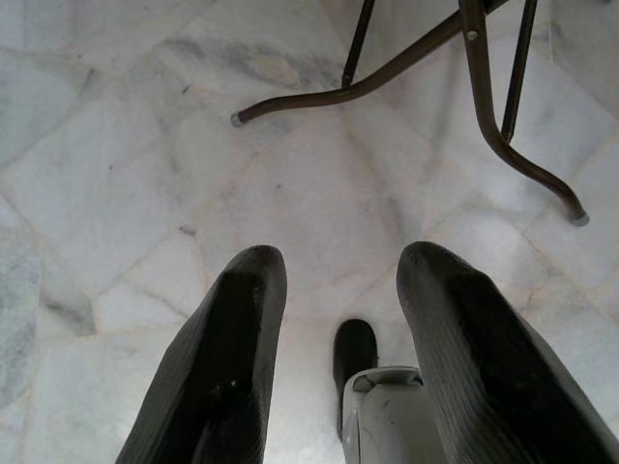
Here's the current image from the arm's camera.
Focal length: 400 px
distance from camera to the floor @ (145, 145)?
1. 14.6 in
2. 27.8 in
2
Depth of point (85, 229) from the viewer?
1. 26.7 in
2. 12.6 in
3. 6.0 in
1
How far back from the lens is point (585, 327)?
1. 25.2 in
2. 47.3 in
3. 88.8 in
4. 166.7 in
1
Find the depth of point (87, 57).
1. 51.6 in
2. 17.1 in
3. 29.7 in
3
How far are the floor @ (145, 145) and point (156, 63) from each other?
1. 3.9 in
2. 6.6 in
2
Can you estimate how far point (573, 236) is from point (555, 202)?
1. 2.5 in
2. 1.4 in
1
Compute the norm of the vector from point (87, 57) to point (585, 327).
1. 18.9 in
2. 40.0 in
2
